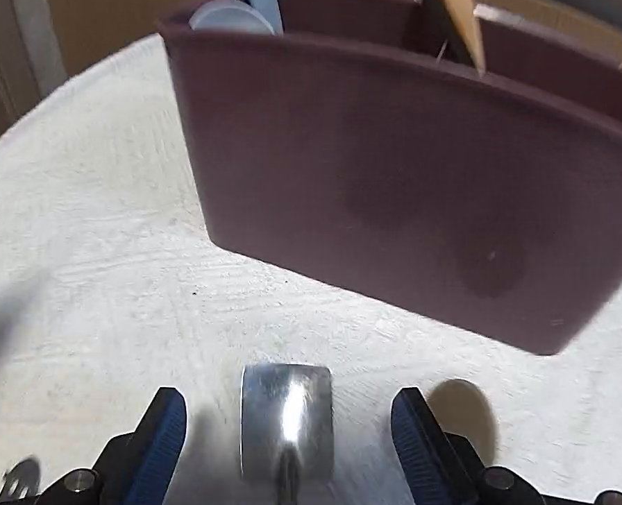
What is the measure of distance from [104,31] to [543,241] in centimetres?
63.0

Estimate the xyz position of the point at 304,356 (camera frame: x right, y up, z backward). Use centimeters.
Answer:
(-0.2, -4.0, -16.0)

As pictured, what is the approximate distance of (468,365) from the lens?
0.158 meters

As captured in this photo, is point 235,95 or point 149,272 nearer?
point 235,95

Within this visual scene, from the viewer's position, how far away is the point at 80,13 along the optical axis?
1.667ft

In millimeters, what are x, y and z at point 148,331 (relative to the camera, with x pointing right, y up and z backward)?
(-67, -32, -166)

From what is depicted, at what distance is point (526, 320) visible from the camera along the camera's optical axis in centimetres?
15.0

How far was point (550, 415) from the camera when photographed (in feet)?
0.465

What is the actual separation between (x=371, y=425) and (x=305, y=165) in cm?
9.3

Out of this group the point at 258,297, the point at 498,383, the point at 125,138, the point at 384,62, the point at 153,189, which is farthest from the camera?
the point at 125,138

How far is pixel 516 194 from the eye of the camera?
0.381ft

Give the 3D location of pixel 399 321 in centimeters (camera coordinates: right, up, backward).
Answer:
(3.7, -2.8, -17.2)

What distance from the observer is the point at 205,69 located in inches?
5.00

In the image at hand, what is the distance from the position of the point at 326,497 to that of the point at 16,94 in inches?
28.65

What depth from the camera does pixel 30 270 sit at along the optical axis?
0.612 ft

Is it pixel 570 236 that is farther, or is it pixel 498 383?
pixel 498 383

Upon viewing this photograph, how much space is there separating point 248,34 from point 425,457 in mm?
121

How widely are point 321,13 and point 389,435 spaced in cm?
17.6

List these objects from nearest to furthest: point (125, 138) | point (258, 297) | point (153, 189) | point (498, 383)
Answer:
point (498, 383)
point (258, 297)
point (153, 189)
point (125, 138)

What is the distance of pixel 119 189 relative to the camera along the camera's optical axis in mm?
227

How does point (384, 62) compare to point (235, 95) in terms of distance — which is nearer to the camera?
point (384, 62)

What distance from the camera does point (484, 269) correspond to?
142 mm

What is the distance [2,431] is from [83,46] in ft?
2.073
